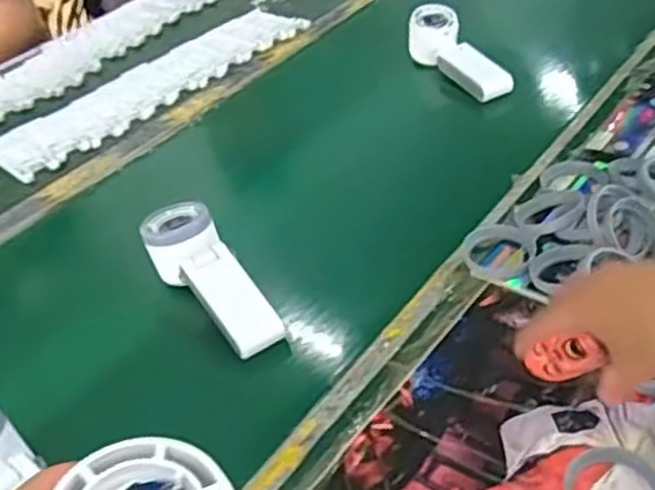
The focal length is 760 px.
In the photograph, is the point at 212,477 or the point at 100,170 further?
the point at 100,170

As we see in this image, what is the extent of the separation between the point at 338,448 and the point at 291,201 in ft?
5.356

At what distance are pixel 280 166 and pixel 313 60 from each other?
0.958 feet

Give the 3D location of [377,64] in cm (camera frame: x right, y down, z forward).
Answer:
(14.5, -49.8, 212.8)

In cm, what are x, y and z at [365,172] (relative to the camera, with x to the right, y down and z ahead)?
(11.4, -20.6, 218.2)

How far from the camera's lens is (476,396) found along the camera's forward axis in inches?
20.02

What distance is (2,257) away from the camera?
4.359 feet

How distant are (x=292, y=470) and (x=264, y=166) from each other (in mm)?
1570

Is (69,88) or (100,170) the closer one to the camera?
(100,170)

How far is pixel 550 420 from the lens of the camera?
19.12 inches

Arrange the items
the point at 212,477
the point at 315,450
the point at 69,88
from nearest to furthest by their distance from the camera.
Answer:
the point at 212,477, the point at 315,450, the point at 69,88

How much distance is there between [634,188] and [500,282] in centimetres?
14.8

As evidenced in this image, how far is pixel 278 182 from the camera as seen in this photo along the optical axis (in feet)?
6.761

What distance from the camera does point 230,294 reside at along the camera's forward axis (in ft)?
1.990

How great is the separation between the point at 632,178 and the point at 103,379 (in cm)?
49.7

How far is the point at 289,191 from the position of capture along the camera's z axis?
2.094 meters

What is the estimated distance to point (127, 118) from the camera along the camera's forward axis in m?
0.900

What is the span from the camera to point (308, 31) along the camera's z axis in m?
1.042

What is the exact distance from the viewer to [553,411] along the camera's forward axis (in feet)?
1.611

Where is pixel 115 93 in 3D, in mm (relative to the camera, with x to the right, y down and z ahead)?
(-250, -179, 956)

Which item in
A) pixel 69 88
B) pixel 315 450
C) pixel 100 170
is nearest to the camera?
pixel 315 450

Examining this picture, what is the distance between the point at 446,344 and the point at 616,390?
0.539 ft

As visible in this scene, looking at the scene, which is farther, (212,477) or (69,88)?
(69,88)
